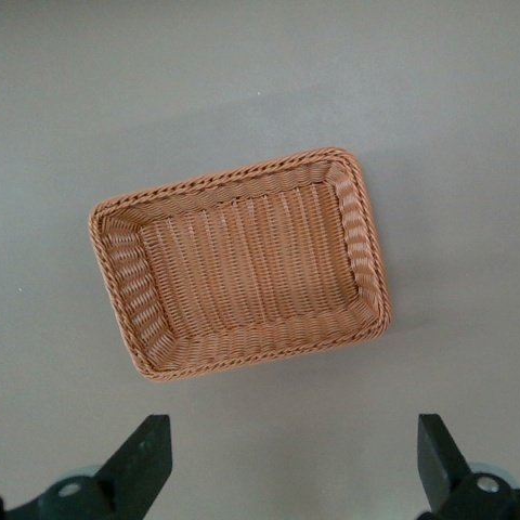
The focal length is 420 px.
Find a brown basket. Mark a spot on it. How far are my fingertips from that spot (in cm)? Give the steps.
Where the fingertips would meet: pixel (295, 423), depth ≈ 16.4 cm
Brown basket: pixel (369, 249), depth ≈ 52.1 cm
Forward = object depth - fingertip depth = 52.1 - 16.4 = 35.7 cm
Right of the fingertips ≈ 7.0 cm
Down from the fingertips ≈ -8.1 cm
Total distance = sqrt(forward^2 + right^2 + down^2) = sqrt(35.7^2 + 7.0^2 + (-8.1)^2) = 37.3 cm
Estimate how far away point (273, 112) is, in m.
0.547
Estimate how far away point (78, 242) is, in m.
0.580
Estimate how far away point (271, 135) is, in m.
0.553
